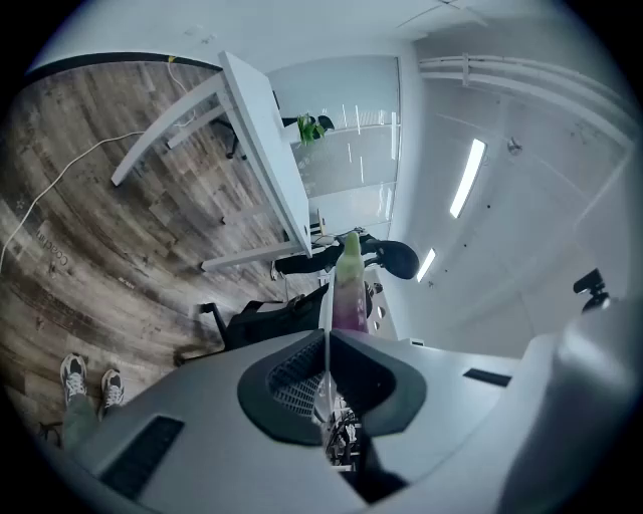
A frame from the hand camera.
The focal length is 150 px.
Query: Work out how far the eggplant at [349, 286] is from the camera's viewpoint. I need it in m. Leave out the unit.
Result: 0.130
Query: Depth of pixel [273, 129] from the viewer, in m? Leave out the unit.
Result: 0.538
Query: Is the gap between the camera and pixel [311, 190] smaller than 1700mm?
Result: No.
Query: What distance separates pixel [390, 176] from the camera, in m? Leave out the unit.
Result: 2.640
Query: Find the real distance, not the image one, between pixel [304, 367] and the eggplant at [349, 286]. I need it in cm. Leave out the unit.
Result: 7.3
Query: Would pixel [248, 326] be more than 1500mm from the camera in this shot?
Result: No.
